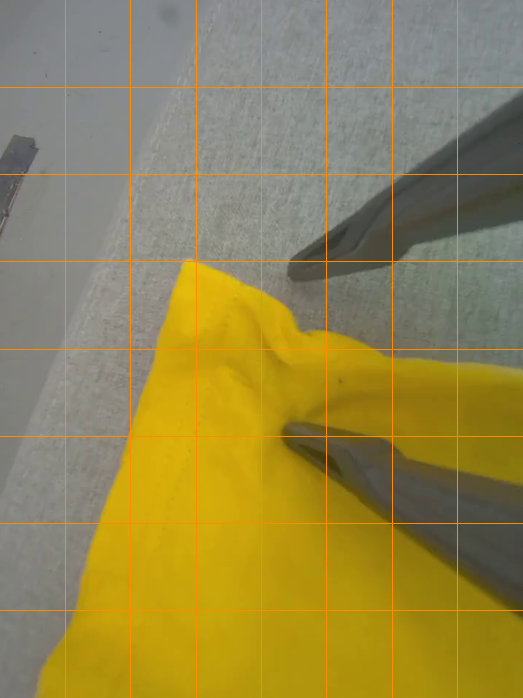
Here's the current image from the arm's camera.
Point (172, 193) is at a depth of 5.3 inches.
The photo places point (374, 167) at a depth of 5.0 inches.
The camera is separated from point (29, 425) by 5.0 inches.
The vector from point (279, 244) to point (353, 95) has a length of 2.4 inches.
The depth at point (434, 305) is 4.3 inches.
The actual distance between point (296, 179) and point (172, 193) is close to 1.8 inches.
